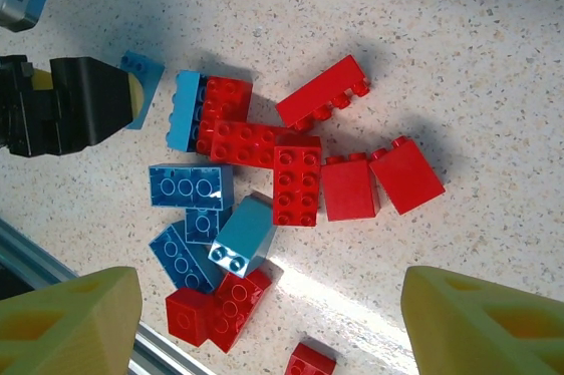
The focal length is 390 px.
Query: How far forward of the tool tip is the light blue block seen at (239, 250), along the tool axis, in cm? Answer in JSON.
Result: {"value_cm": 15.2}
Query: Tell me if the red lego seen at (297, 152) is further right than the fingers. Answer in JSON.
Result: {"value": true}
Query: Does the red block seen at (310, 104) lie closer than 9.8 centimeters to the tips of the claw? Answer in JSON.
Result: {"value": false}
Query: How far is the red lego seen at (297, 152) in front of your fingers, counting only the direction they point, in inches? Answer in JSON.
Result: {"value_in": 6.4}
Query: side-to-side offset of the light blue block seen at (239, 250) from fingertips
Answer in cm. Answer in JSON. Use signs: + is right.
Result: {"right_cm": -2.0}
